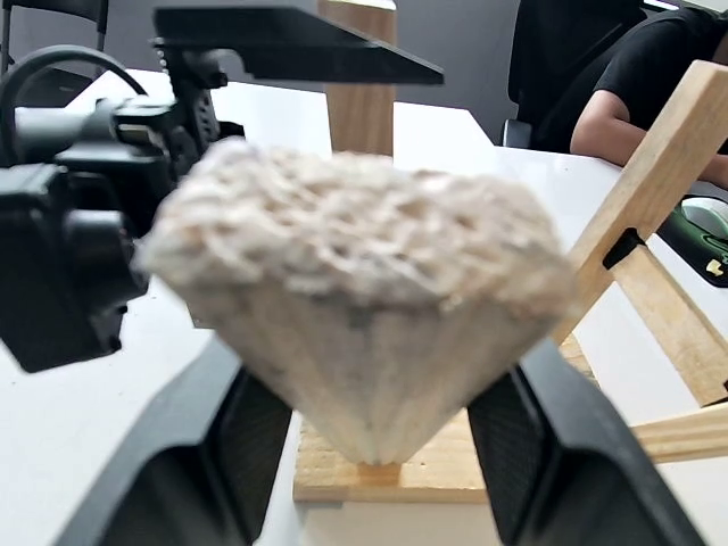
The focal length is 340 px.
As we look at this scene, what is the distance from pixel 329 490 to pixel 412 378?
17.3cm

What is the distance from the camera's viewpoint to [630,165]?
20.0 cm

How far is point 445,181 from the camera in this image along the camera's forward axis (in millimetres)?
60

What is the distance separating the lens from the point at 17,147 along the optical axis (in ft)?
0.444

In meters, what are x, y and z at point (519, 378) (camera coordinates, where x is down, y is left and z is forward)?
(0.016, -0.028, 0.065)

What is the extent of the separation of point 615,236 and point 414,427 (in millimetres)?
201

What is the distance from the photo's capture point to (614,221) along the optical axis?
205mm

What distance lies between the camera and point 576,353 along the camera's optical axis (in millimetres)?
300

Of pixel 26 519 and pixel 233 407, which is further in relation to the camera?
pixel 26 519

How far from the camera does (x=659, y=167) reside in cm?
18.5

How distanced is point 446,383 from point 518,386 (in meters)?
0.013

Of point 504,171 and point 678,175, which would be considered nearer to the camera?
point 678,175

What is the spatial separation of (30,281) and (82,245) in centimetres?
1.6

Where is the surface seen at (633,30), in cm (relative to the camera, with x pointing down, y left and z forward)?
(-58.8, -59.7, 76.4)

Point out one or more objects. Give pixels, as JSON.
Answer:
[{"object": "wooden bar", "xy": [361, 121]}]

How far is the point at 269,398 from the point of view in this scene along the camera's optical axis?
73 millimetres

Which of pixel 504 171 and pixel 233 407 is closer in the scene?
pixel 233 407

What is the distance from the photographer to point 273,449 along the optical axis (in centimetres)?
7.7
